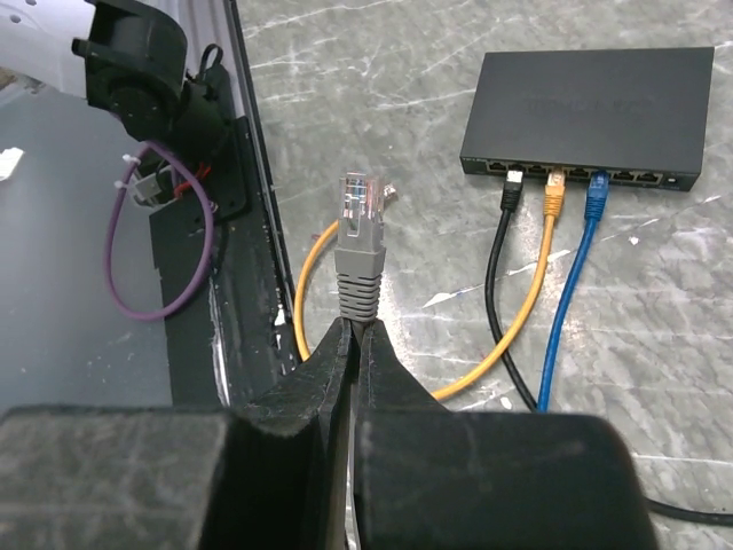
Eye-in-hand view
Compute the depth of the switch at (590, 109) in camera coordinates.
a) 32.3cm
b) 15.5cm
a

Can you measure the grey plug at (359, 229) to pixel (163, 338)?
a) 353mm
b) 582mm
a

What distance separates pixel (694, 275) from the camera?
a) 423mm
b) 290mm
b

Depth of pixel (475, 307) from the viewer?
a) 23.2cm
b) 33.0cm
b

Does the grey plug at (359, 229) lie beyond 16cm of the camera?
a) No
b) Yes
a

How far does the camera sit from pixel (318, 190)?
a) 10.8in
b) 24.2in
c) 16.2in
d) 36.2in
c

